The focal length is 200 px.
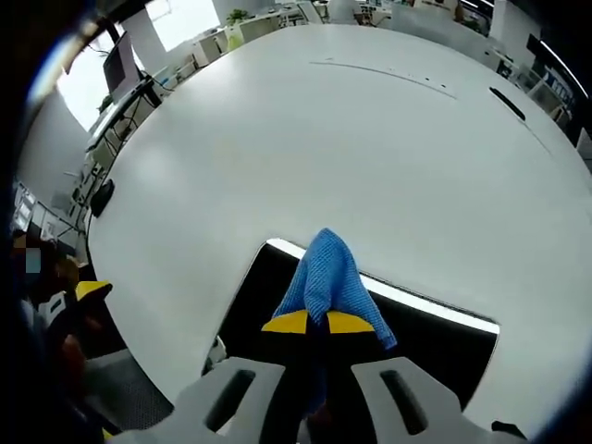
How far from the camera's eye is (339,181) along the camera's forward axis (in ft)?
0.55

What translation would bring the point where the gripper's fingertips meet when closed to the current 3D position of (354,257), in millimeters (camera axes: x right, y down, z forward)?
(25, -30, 11)

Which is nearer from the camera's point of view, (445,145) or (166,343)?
(166,343)

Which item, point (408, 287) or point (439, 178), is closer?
point (408, 287)

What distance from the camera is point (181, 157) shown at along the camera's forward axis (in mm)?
226

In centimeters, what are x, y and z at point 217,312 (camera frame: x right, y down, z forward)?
(-7.3, 7.4, 13.8)

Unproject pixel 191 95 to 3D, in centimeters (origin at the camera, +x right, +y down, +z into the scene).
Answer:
(-28.3, -31.9, 34.2)

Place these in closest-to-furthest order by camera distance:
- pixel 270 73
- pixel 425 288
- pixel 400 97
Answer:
pixel 425 288
pixel 400 97
pixel 270 73

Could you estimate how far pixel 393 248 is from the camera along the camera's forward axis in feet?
0.45

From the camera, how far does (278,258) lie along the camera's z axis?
0.14 m

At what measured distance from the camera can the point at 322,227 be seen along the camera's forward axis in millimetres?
152

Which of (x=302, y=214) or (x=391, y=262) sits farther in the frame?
(x=302, y=214)

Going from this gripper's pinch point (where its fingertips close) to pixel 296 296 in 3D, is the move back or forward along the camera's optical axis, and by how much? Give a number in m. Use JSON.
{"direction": "back", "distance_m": 0.019}

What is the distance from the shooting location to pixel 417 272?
0.415 feet

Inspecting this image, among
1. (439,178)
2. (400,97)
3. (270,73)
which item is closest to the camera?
(439,178)

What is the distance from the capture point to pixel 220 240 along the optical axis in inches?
6.41

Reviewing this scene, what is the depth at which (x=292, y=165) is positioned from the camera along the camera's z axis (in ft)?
0.60

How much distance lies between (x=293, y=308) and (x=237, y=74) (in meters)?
0.47

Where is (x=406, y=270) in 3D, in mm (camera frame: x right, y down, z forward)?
(75, 35, 129)

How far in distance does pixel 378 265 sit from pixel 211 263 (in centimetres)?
14.0

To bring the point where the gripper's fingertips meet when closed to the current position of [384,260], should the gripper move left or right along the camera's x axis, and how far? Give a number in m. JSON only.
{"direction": "right", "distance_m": 0.047}

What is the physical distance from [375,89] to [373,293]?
27.2 cm

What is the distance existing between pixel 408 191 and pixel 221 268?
176 mm

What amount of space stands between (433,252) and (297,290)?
0.11 m

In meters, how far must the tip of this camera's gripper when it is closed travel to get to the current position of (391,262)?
0.06

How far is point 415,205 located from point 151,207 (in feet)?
1.01

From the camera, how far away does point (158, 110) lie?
391 mm
